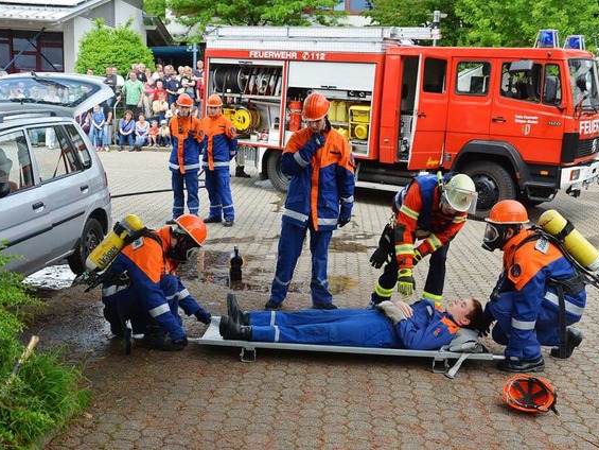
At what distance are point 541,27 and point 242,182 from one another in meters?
8.93

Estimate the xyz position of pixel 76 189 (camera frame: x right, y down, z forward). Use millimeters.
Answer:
(-2194, -350, 7213)

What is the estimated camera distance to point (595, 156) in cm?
1239

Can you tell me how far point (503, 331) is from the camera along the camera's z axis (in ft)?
18.4

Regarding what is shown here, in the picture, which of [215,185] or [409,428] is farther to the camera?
[215,185]

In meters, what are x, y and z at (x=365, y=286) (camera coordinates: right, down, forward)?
(0.72, 0.67, 8.06)

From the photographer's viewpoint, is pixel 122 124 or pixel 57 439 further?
pixel 122 124

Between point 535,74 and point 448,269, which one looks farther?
point 535,74

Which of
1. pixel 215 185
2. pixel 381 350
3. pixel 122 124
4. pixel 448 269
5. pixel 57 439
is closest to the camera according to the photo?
pixel 57 439

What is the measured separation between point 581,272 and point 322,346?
2007 millimetres

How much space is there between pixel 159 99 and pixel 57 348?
15.5 m

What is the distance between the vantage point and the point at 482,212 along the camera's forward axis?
12408 millimetres

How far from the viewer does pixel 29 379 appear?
430 cm

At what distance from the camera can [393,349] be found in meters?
5.47

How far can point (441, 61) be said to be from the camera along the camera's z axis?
12252 millimetres

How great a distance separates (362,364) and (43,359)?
7.68 ft

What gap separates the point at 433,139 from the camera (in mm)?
12314

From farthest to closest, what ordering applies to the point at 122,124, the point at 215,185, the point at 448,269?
the point at 122,124, the point at 215,185, the point at 448,269

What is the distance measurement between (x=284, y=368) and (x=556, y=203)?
33.1 ft

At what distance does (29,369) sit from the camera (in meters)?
4.33

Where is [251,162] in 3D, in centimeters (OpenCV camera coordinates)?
(-95, -124, 1462)

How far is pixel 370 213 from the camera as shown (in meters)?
12.7

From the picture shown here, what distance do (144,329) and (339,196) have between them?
2.17 m
